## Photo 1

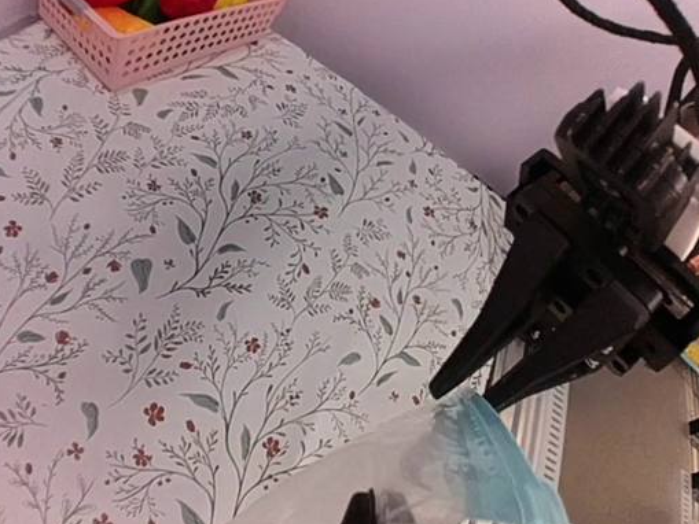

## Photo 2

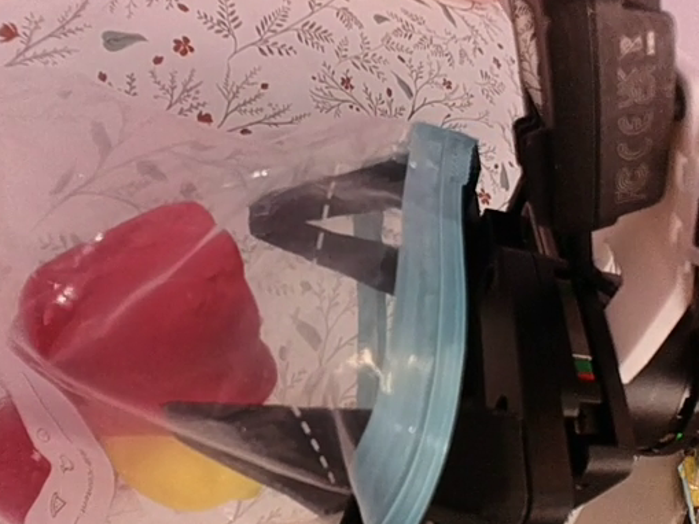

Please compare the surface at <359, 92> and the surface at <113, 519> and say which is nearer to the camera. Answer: the surface at <113, 519>
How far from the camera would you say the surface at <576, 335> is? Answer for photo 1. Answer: around 6 inches
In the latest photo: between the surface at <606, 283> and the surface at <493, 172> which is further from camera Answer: the surface at <493, 172>
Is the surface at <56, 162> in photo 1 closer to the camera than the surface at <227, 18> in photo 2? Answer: no
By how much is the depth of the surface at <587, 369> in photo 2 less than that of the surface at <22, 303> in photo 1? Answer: 9 inches
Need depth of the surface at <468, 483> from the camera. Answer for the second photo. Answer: around 3 inches
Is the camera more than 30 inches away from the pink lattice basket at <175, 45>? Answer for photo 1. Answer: no
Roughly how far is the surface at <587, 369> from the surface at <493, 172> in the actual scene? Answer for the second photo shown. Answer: around 16 inches
